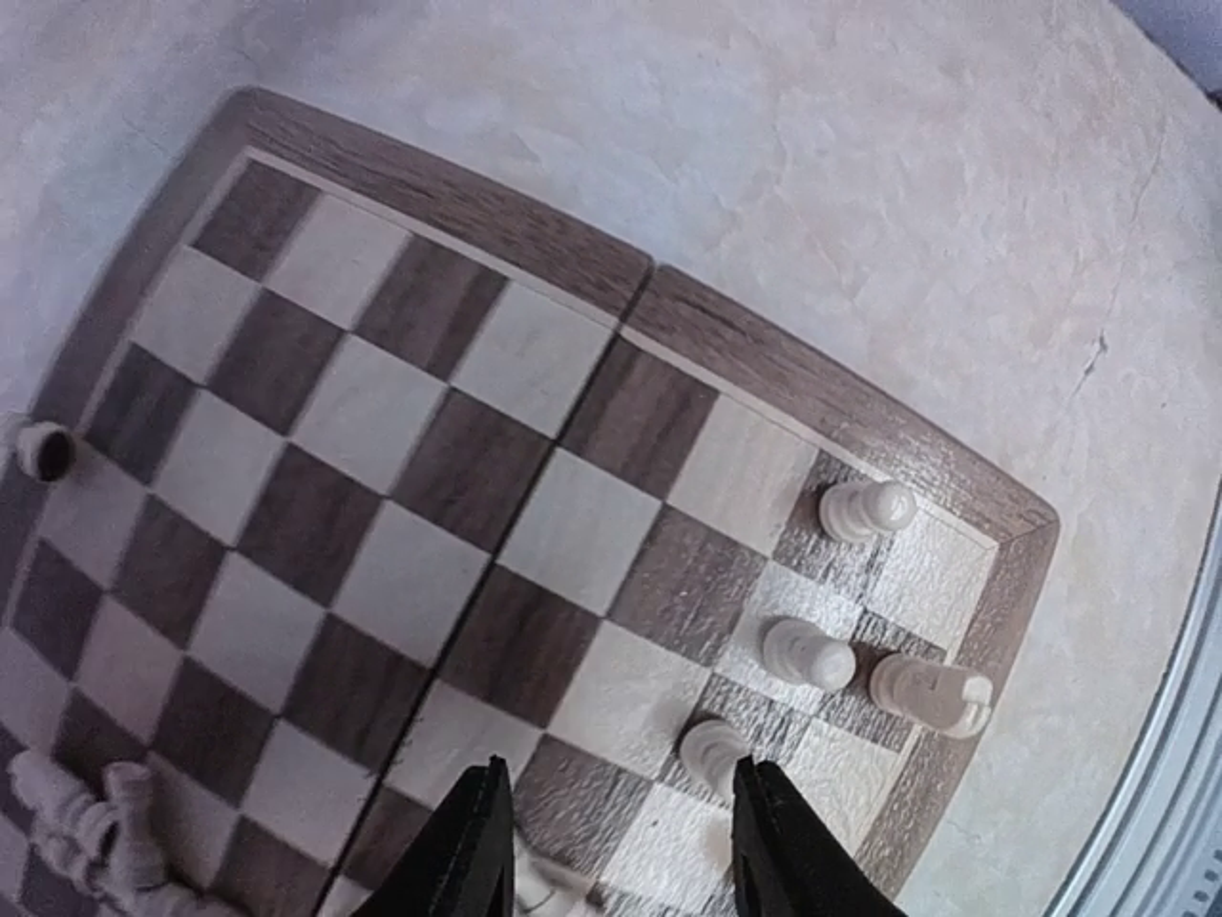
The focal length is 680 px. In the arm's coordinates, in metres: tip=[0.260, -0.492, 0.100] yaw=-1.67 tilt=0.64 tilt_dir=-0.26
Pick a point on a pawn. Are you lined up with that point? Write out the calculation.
Pawn: pixel (860, 511)
Spot straight below the gripper: (592, 719)
Gap right in the image ≈ 0.061 m
Gap up in the image ≈ 0.046 m
Image right, in the arm's axes = (cos(yaw), sin(yaw)) = (cos(-1.67), sin(-1.67)) = (-0.099, -0.995)
Image up, in the arm's axes = (-sin(yaw), cos(yaw)) = (0.995, -0.099)
Move = gap right * image right + gap up * image up = 0.061 * (-0.099, -0.995) + 0.046 * (0.995, -0.099) = (0.040, -0.065) m
Target = tip + move = (0.260, -0.492) + (0.040, -0.065) = (0.300, -0.557) m
Distance to move = sqrt(0.040^2 + (-0.065)^2) = 0.076 m
Lined up (within 0.02 m)? 0.076 >= 0.02, so no
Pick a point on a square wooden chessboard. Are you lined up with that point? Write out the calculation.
Square wooden chessboard: pixel (447, 486)
Spot straight below the gripper: (592, 719)
Gap right in the image ≈ -0.033 m
Gap up in the image ≈ 0.056 m
Image right, in the arm's axes = (cos(yaw), sin(yaw)) = (cos(-1.67), sin(-1.67)) = (-0.099, -0.995)
Image up, in the arm's axes = (-sin(yaw), cos(yaw)) = (0.995, -0.099)
Move = gap right * image right + gap up * image up = -0.033 * (-0.099, -0.995) + 0.056 * (0.995, -0.099) = (0.059, 0.027) m
Target = tip + move = (0.260, -0.492) + (0.059, 0.027) = (0.319, -0.465) m
Distance to move = sqrt(0.059^2 + 0.027^2) = 0.065 m
Lined up (within 0.02 m)? 0.065 >= 0.02, so no
